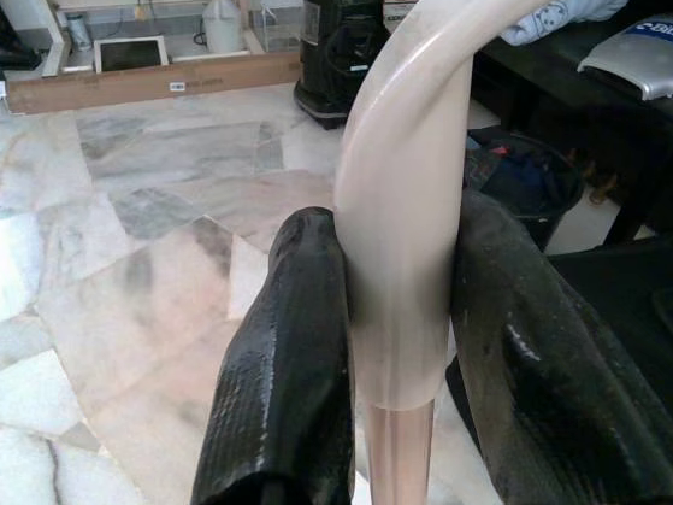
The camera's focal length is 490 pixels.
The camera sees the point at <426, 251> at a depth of 7.8 cm.
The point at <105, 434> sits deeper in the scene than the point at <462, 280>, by 70.7 cm.
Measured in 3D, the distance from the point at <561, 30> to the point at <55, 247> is 113.7 cm.
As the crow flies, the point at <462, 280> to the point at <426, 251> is 0.8 cm.
